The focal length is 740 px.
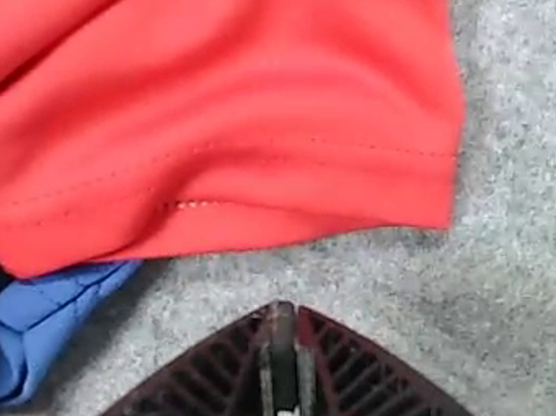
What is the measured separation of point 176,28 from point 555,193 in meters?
0.095

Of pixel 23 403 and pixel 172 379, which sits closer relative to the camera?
pixel 172 379

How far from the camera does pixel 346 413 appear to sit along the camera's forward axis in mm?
102

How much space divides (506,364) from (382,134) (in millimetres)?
61

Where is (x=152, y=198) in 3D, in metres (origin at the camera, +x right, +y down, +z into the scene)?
(-0.026, -0.002, 0.157)

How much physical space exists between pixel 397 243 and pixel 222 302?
0.142 ft

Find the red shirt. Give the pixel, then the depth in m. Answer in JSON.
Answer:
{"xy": [173, 20], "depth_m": 0.153}

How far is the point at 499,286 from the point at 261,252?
0.185 feet

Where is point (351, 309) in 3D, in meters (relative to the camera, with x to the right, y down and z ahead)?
(0.017, 0.024, 0.174)

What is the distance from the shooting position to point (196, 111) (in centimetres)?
15.6

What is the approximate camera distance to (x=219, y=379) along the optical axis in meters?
0.110

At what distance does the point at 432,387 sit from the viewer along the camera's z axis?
104 millimetres

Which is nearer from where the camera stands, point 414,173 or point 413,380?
point 413,380

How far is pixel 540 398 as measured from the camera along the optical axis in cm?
16.9

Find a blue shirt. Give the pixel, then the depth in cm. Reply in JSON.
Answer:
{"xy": [26, 317], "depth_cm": 15.8}

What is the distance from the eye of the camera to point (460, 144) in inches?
6.92

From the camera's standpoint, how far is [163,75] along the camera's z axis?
0.508ft

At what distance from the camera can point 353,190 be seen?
0.162m

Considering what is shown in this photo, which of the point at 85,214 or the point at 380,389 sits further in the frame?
the point at 85,214
